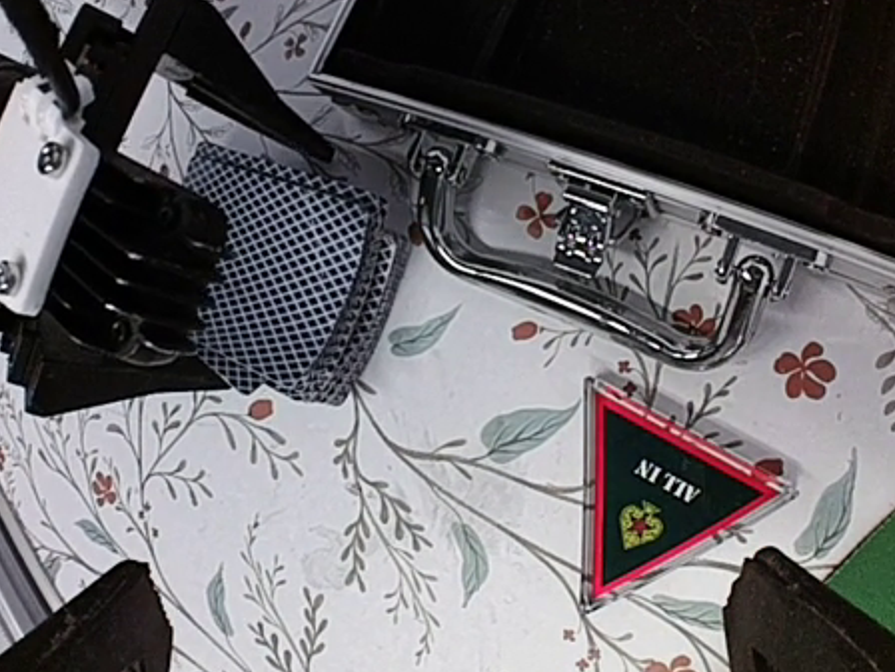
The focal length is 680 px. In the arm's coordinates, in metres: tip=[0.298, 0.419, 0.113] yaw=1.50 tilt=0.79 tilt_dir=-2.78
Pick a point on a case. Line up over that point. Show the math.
Case: pixel (806, 109)
Going straight down, the gripper lands at: (582, 519)
Gap right in the image ≈ 0.074 m
Gap up in the image ≈ 0.104 m
Image right, in the arm's axes = (cos(yaw), sin(yaw)) = (cos(1.50), sin(1.50)) = (0.071, 0.997)
Image up, in the arm's axes = (-sin(yaw), cos(yaw)) = (-0.997, 0.071)
Move = gap right * image right + gap up * image up = 0.074 * (0.071, 0.997) + 0.104 * (-0.997, 0.071) = (-0.098, 0.081) m
Target = tip + move = (0.298, 0.419) + (-0.098, 0.081) = (0.200, 0.500) m
Length of the move = sqrt((-0.098)^2 + 0.081^2) = 0.127 m
Lined up before the move (within 0.02 m)? 0.127 >= 0.02, so no
